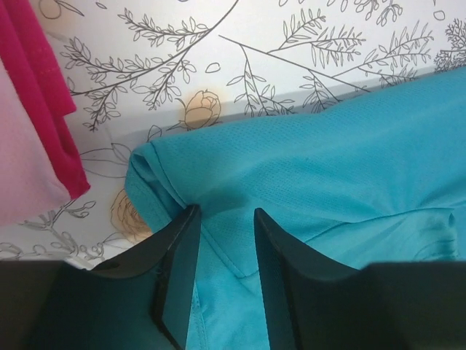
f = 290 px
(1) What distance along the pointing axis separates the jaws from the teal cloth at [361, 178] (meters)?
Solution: It's 0.027 meters.
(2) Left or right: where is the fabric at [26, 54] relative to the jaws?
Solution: I'd say left.
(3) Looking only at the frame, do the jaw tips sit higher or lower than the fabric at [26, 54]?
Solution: In the frame, the jaw tips appear lower than the fabric at [26, 54].
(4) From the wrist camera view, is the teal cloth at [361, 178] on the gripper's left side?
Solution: Nope
